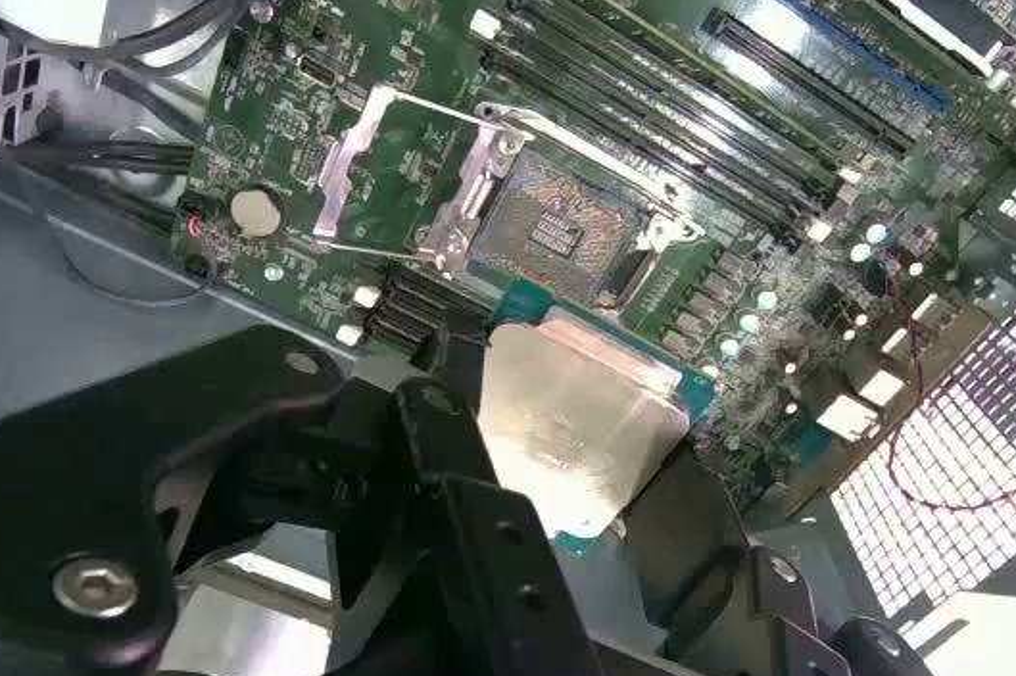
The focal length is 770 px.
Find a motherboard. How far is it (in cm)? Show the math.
Pixel: (740, 175)
Opposite edges: (177, 250), (959, 250)
Size in pixels = 959 - 177 = 782 px
Physical size ≈ 33.2 cm
Distance from the camera = focal length × physical size / size in pixels = 770 × 33.2 / 782 = 32.7 cm
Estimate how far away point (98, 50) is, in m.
0.22
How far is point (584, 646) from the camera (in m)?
0.07
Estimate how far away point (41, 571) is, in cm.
5.8
